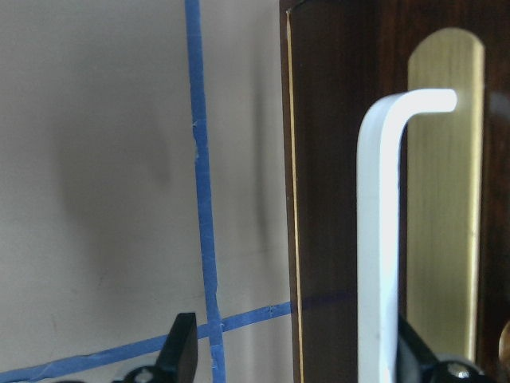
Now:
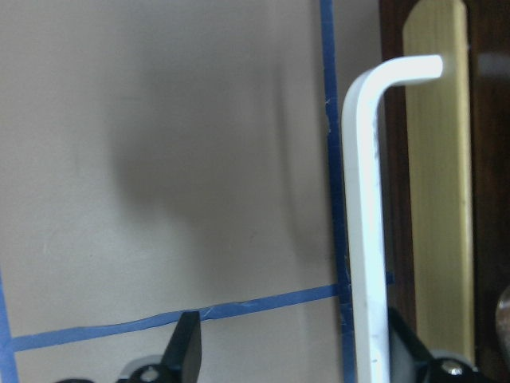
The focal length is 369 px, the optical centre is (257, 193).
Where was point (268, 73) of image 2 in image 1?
[121, 89]
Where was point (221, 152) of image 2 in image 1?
[61, 180]
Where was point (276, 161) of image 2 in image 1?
[133, 190]
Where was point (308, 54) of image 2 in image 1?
[171, 69]
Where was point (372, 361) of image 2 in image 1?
moved
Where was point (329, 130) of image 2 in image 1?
[197, 155]
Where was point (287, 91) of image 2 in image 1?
[145, 110]
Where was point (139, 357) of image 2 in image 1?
out of view
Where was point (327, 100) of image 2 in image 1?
[194, 121]
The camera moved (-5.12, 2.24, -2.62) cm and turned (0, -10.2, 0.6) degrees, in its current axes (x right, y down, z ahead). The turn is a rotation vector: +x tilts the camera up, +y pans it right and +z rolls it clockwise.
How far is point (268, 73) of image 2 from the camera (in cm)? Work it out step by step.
In image 1: (121, 89)
Lens distortion: small
Corrected for the turn = (121, 89) rotated by (0, 10.2, -0.6) degrees = (191, 95)
Shift in x = 191 - 268 = -77 px
Pixels from centre = 191 - 257 = -66 px
Depth = (focal length * move right - pixels from centre * move ahead) / shift = (369 * (-5.12) - (-66) * (-2.62)) / (-77) = (-1889.28 - 172.92) / (-77) = -2062.2 / (-77) = 26.8 cm
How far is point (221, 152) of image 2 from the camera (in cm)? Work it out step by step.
In image 1: (61, 180)
Lens distortion: small
Corrected for the turn = (61, 180) rotated by (0, 10.2, -0.6) degrees = (139, 183)
Shift in x = 139 - 221 = -82 px
Pixels from centre = 139 - 257 = -118 px
Depth = (focal length * move right - pixels from centre * move ahead) / shift = (369 * (-5.12) - (-118) * (-2.62)) / (-82) = (-1889.28 - 309.16) / (-82) = -2198.44 / (-82) = 26.8 cm
